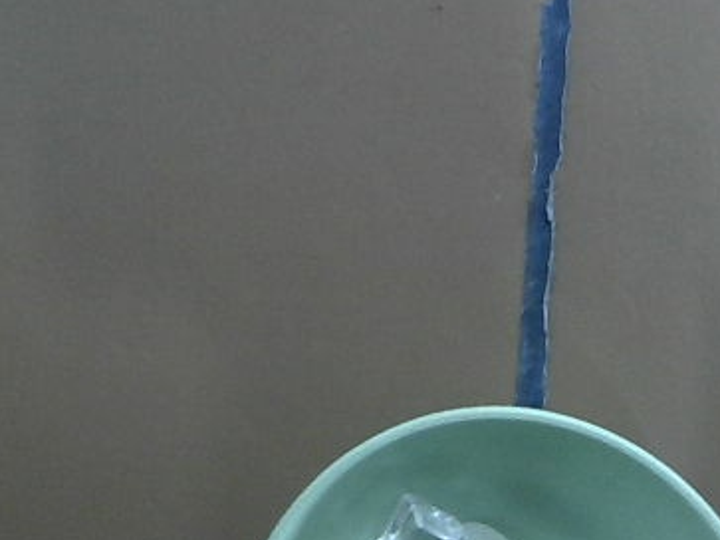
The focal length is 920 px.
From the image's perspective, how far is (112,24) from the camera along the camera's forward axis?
0.318 m

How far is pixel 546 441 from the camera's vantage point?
0.241m

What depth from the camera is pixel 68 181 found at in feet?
1.049

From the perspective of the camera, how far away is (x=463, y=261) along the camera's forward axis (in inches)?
11.44

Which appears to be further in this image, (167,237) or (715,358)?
(167,237)

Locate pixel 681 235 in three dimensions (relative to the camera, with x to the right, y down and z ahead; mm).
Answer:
(100, -10, 277)

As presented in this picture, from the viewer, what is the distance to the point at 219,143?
30.9cm

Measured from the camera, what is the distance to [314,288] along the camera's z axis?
0.986ft

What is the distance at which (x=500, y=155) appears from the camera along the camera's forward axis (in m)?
0.289

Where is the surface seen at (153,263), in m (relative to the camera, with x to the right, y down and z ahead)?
(-0.067, -0.003, 0.312)

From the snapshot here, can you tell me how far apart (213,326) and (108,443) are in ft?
0.167

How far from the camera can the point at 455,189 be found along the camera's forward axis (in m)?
0.292

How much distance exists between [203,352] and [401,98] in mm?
105

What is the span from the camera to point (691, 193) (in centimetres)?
27.7

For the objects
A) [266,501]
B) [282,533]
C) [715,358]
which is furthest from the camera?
[266,501]

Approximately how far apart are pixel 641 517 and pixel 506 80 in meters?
0.138

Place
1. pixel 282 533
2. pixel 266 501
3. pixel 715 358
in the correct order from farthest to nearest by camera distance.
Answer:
pixel 266 501, pixel 715 358, pixel 282 533

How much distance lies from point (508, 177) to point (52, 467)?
0.577 ft

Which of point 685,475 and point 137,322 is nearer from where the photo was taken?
point 685,475

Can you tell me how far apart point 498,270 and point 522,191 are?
26 mm

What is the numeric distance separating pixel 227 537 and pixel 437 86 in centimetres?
15.8

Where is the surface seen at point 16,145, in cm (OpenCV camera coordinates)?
(-11.6, -4.3, 32.4)

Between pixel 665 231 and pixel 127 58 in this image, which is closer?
pixel 665 231
